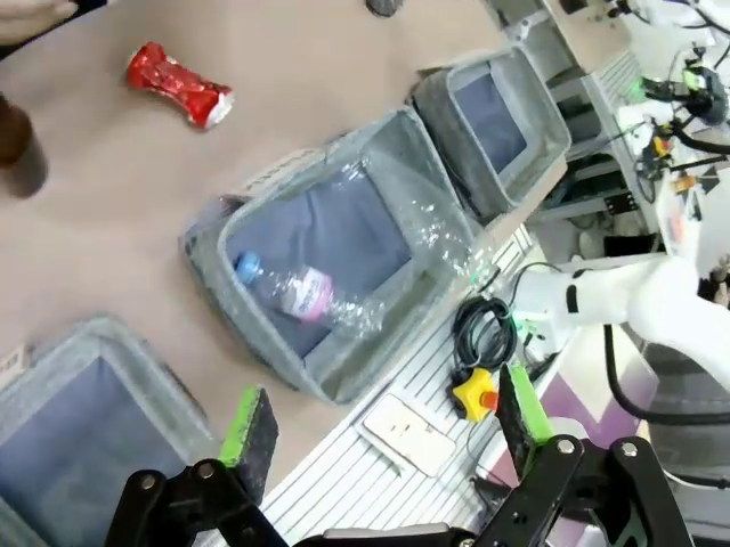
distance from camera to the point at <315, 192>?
~0.485 m

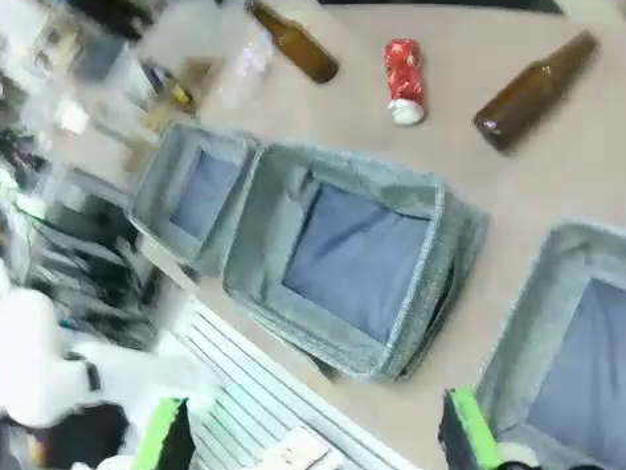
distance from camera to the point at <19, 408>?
~0.649 m

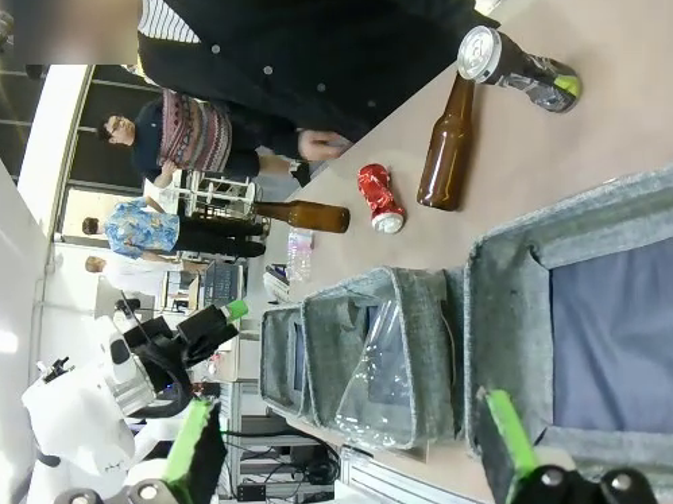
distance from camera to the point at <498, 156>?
~0.565 m

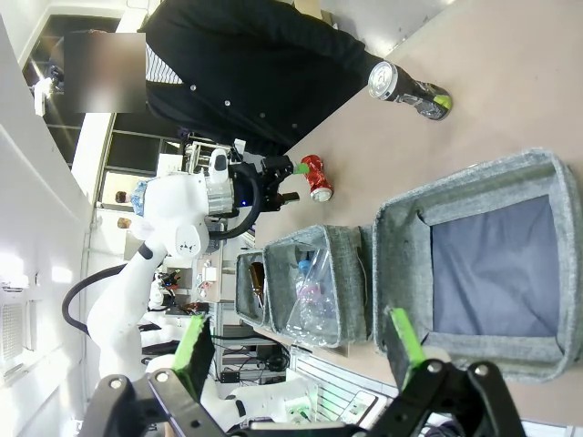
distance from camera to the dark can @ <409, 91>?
~0.412 m

